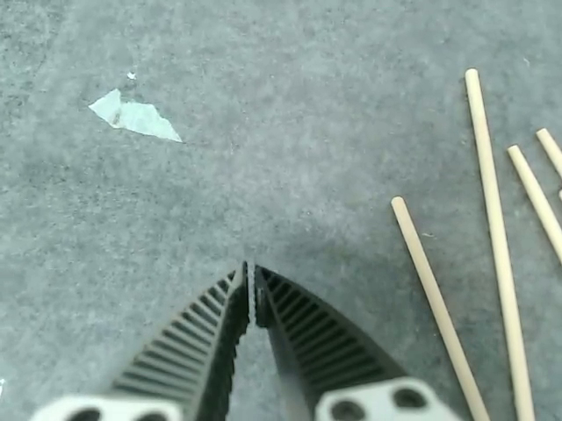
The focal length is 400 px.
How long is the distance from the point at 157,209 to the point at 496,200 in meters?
0.14

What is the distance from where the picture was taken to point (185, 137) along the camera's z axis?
0.535 ft

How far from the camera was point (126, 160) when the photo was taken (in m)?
0.16

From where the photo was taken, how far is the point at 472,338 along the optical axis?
0.15m

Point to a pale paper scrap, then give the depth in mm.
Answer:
[133,115], 163 mm

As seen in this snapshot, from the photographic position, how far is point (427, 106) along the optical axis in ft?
0.56

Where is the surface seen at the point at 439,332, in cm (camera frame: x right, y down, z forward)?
(6.5, 4.8, 15.5)

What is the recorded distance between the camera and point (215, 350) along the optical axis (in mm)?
92

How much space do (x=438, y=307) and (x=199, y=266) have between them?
9.4 cm

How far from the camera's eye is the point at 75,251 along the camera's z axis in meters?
0.15

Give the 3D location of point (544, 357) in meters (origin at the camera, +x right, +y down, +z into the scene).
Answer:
(0.104, 0.057, 0.152)

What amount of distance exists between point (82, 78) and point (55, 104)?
1.5 cm

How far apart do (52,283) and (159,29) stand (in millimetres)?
112

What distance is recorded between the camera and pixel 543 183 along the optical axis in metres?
0.16

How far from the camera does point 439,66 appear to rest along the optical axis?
173 millimetres
